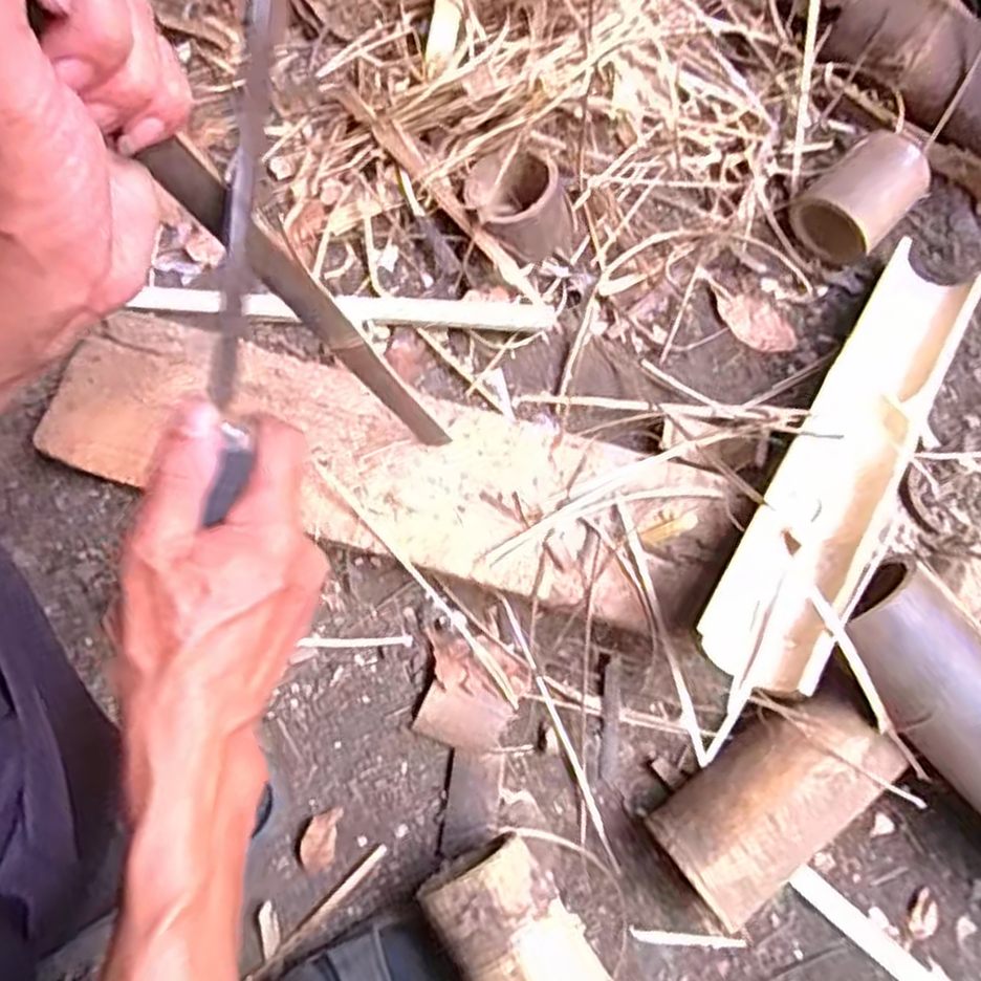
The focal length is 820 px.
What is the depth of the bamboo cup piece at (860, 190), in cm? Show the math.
Edges: (809, 249), (916, 143)
Actual span ≈ 11.7 cm
Apparent span = √((916 − 809)² + (249 − 143)²) = 151 px
Distance = focal length × actual span / apparent span = 820 × 11.7 / 151 = 63.5 cm
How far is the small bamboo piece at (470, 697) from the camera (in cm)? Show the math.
Edges: (431, 654), (528, 684)
Actual span ≈ 7.3 cm
Apparent span = √((528 − 431)² + (684 − 654)²) = 102 px
Distance = focal length × actual span / apparent span = 820 × 7.3 / 102 = 58.7 cm
